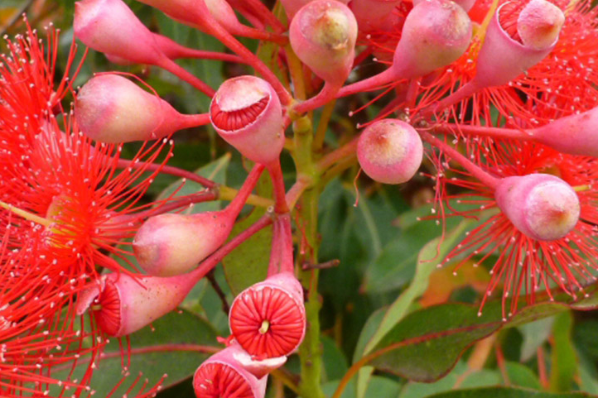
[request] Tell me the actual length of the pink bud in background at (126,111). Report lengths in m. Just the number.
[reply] 0.025
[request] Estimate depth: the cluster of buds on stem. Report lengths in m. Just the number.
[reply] 0.271
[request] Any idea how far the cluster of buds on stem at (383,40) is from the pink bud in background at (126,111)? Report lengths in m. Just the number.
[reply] 0.063
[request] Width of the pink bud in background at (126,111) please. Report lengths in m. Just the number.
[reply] 0.012
